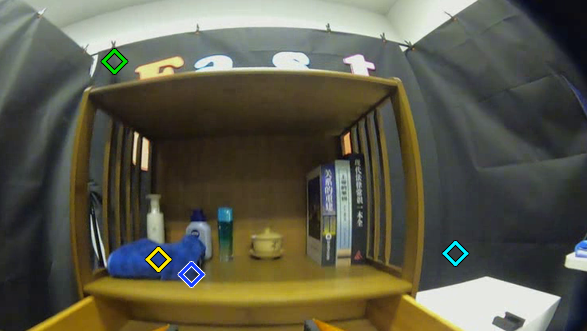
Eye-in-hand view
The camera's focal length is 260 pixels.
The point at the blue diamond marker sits 402 mm from the camera.
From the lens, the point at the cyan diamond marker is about 1244 mm away.
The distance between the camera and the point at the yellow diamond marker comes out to 385 mm.
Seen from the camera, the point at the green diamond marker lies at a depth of 1426 mm.
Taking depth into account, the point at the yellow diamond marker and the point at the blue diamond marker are 69 mm apart.
